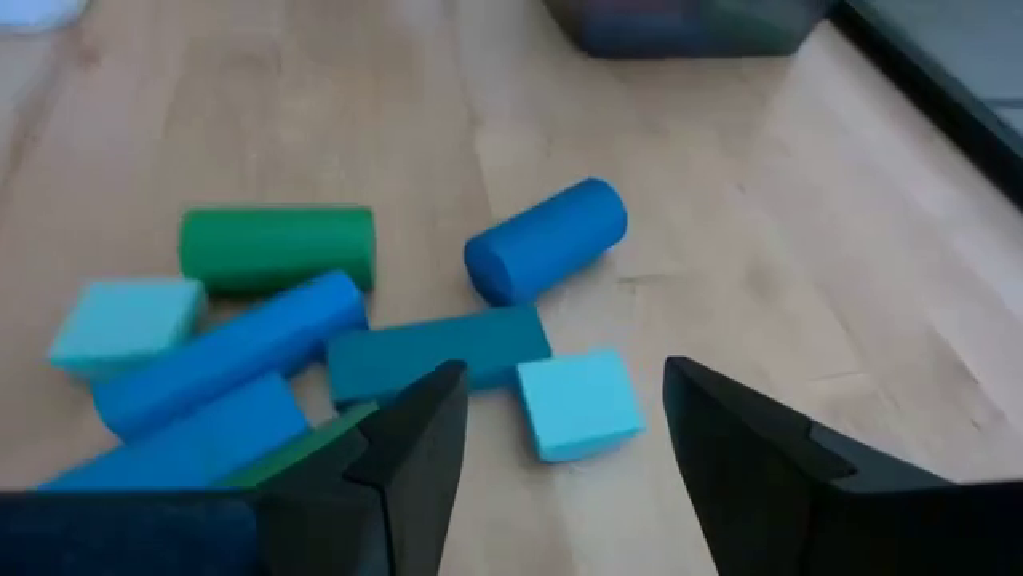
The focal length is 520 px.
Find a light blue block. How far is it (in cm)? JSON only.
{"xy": [584, 415], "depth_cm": 16.2}
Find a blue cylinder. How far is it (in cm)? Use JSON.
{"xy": [549, 240], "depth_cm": 19.2}
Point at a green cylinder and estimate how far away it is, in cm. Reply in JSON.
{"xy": [253, 250], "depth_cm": 17.2}
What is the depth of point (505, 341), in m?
0.18
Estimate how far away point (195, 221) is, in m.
0.17
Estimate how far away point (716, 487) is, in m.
0.08
